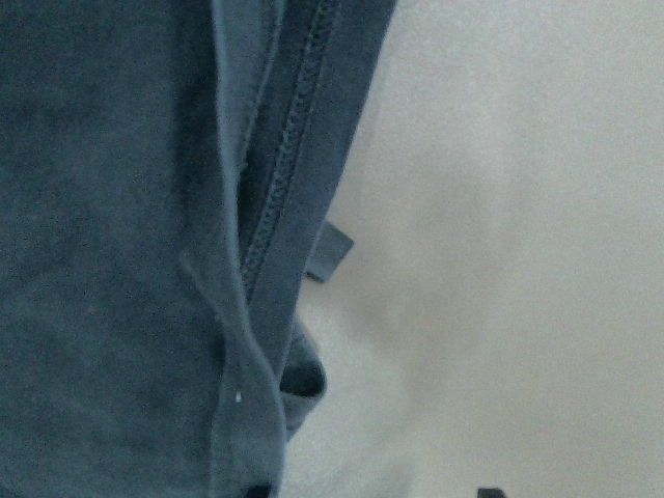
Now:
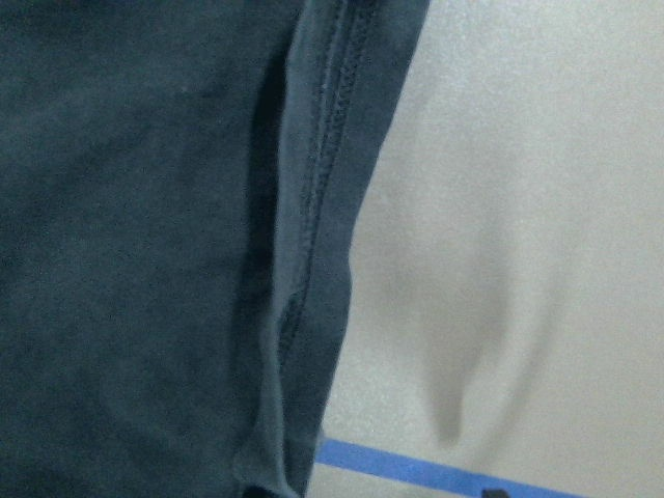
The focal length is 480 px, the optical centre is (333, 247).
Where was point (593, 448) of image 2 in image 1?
out of view
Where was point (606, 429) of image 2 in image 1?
out of view
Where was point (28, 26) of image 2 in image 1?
out of view
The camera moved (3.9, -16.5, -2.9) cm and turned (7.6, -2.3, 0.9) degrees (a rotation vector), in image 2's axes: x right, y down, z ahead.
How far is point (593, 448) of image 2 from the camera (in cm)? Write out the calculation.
In image 1: out of view, so can't triangulate
Depth by eye ≈ 18.0 cm
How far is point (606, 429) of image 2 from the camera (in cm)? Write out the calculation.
In image 1: out of view, so can't triangulate
Depth by eye ≈ 18.0 cm
